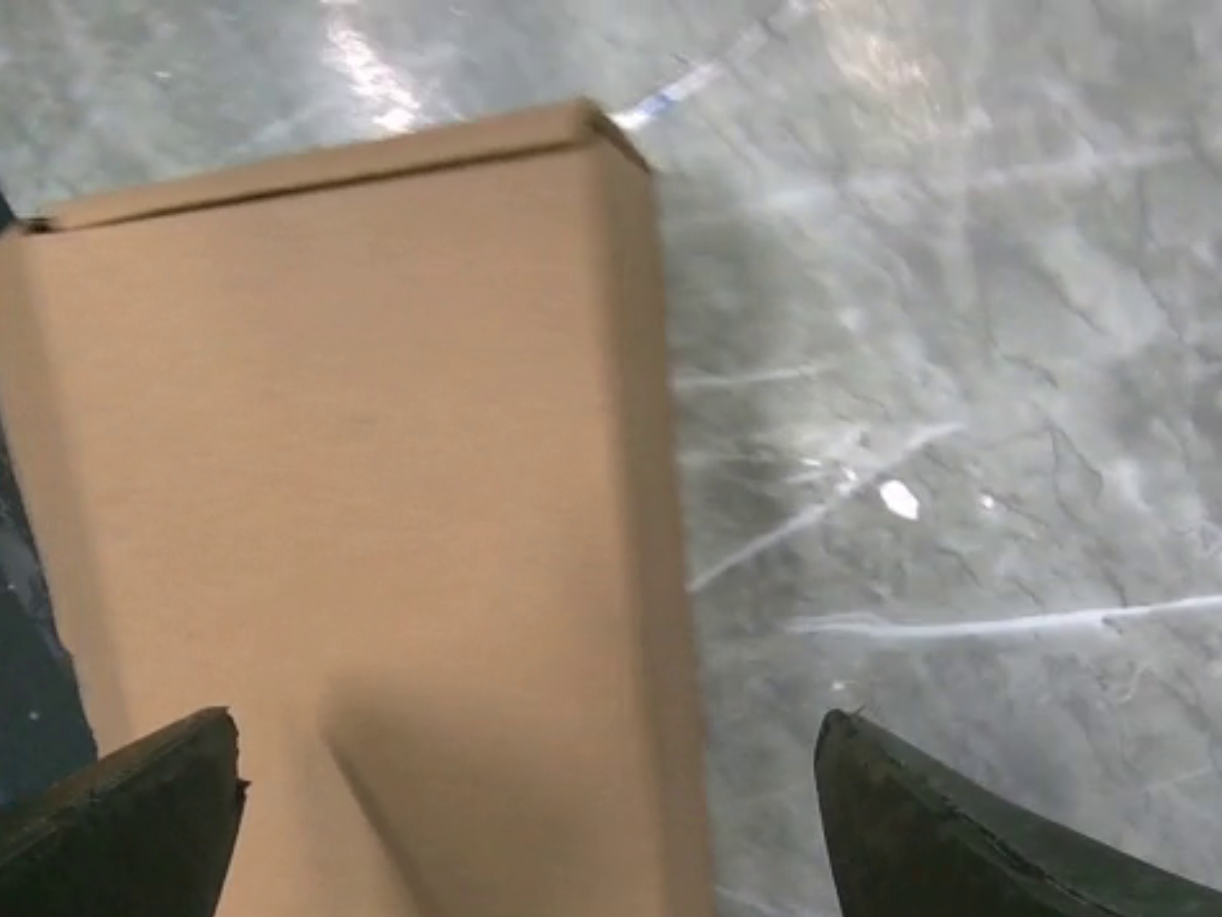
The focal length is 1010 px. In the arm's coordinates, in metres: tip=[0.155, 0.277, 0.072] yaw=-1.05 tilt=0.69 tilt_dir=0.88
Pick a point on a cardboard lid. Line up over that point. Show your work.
Cardboard lid: at (560, 127)
Spot straight below the gripper: (544, 714)
Offset right in the picture ≈ 0.003 m
Offset up in the picture ≈ 0.084 m
Picture right, in the arm's axes = (cos(yaw), sin(yaw)) = (cos(-1.05), sin(-1.05)) = (0.498, -0.867)
Picture up, in the arm's axes = (-sin(yaw), cos(yaw)) = (0.867, 0.498)
Move = offset right × picture right + offset up × picture up = 0.003 × (0.498, -0.867) + 0.084 × (0.867, 0.498) = (0.074, 0.039) m
Goal = tip + move = (0.155, 0.277) + (0.074, 0.039) = (0.229, 0.316) m
Length of the move = √(0.074² + 0.039²) = 0.084 m
Lined up before the move (within 0.02 m)? 0.084 ≥ 0.02, so no
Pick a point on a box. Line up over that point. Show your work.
Box: at (340, 417)
Spot straight below the gripper: (544, 714)
Offset right in the picture ≈ -0.031 m
Offset up in the picture ≈ 0.046 m
Picture right, in the arm's axes = (cos(yaw), sin(yaw)) = (cos(-1.05), sin(-1.05)) = (0.498, -0.867)
Picture up, in the arm's axes = (-sin(yaw), cos(yaw)) = (0.867, 0.498)
Move = offset right × picture right + offset up × picture up = -0.031 × (0.498, -0.867) + 0.046 × (0.867, 0.498) = (0.024, 0.050) m
Goal = tip + move = (0.155, 0.277) + (0.024, 0.050) = (0.179, 0.327) m
Length of the move = √(0.024² + 0.050²) = 0.055 m
Lined up before the move (within 0.02 m)? 0.055 ≥ 0.02, so no
